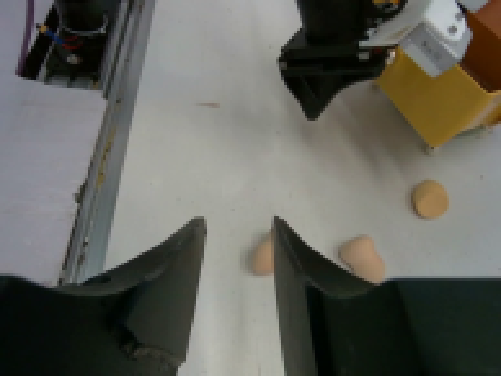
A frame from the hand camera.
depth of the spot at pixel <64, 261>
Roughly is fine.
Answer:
31 centimetres.
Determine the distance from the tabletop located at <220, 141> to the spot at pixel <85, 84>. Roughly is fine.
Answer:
21 centimetres.
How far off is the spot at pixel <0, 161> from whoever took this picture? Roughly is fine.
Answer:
35 centimetres.
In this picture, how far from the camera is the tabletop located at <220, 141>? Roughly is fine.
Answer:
42 centimetres.
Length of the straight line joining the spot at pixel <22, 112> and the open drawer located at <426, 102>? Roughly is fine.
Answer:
49 centimetres.
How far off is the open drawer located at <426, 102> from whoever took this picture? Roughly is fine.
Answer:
33 centimetres.
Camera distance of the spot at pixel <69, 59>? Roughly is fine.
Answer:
44 centimetres.
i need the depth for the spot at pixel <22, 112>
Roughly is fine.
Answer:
38 centimetres.
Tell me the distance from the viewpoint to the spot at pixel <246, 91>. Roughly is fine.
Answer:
48 centimetres.
